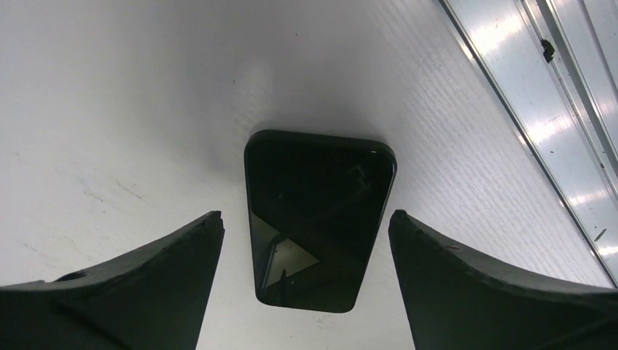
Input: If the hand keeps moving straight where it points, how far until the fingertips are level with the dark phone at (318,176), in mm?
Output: 18
